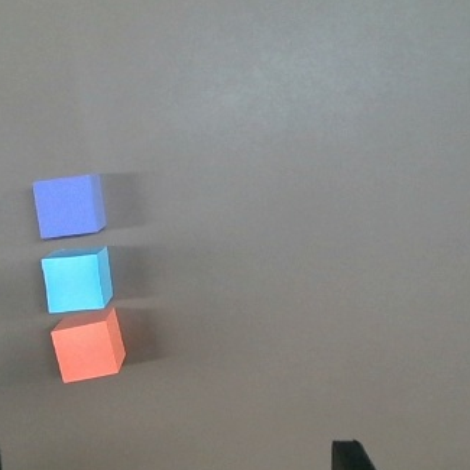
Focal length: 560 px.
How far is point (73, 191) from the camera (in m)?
0.58
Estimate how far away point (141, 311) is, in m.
0.66
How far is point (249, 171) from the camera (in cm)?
63.6
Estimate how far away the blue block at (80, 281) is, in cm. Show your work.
True size ≈ 7.1 cm
Endpoints: (45, 286), (111, 277)
Size in pixels = √((111 - 45)² + (286 - 277)²) = 67 px
Depth = focal length × true size / size in pixels = 560 × 7.1 / 67 = 59.3 cm
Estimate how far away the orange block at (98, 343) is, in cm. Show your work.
True size ≈ 7.4 cm
Endpoints: (56, 354), (122, 338)
Size in pixels = √((122 - 56)² + (354 - 338)²) = 68 px
Depth = focal length × true size / size in pixels = 560 × 7.4 / 68 = 60.9 cm
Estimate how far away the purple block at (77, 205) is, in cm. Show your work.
True size ≈ 6.9 cm
Endpoints: (36, 211), (102, 203)
Size in pixels = √((102 - 36)² + (211 - 203)²) = 66 px
Depth = focal length × true size / size in pixels = 560 × 6.9 / 66 = 58.5 cm
